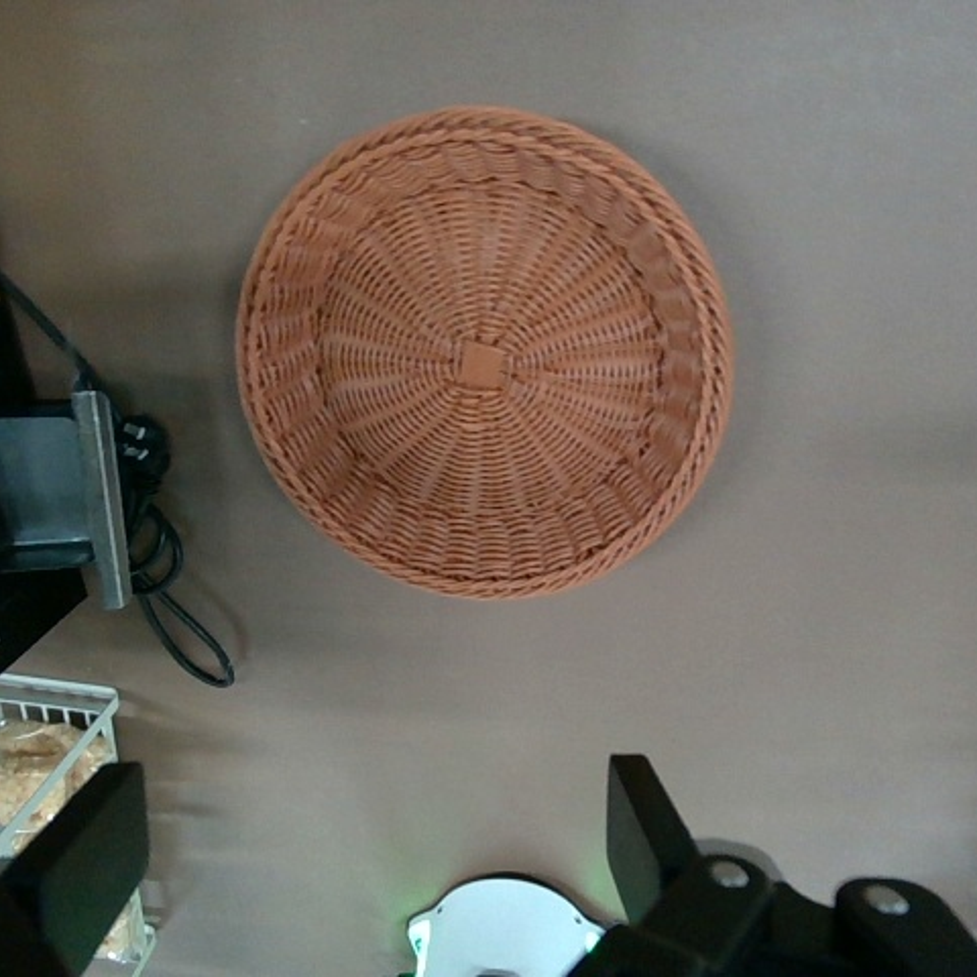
[request] Planning a pinch grasp on the round reddish-brown woven wicker basket: how wide is it?
[reply] 0.285 meters
